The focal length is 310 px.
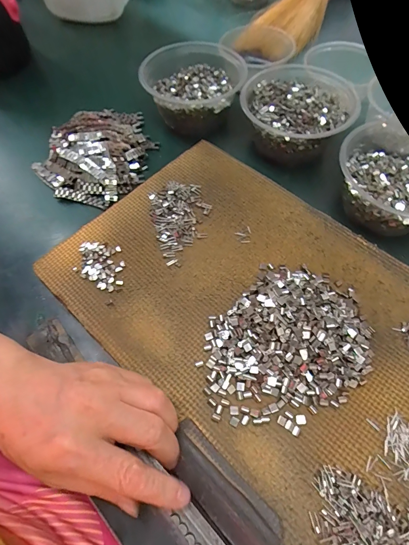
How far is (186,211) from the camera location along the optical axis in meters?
0.35

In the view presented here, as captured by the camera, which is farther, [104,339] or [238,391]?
[104,339]

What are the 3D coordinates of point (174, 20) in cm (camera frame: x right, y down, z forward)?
(-5.7, -48.4, 59.0)

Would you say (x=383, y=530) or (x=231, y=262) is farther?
(x=231, y=262)

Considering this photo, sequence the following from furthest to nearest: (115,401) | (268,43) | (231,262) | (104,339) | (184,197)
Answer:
(268,43), (184,197), (231,262), (104,339), (115,401)

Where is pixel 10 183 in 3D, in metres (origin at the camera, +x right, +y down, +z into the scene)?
(-0.251, -0.115, 0.397)

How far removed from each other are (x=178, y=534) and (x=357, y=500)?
127mm

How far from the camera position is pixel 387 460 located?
0.766 feet

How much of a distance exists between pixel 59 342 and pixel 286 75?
405 mm

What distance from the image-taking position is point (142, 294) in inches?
11.98

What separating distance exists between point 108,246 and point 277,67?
319mm

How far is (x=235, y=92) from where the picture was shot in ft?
1.23

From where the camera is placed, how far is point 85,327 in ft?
0.95

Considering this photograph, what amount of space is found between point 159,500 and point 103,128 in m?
0.40

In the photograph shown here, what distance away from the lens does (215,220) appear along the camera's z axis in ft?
1.13

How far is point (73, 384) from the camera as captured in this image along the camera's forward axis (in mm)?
205

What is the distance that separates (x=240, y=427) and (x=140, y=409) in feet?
0.30

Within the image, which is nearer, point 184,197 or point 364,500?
point 364,500

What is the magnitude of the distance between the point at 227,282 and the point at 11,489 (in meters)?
0.28

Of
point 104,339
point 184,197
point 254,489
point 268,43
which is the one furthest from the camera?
point 268,43

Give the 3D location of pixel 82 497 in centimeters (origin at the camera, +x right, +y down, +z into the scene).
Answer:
(-11.8, 21.8, 29.7)

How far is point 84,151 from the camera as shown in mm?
370

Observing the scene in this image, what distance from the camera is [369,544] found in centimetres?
20.7
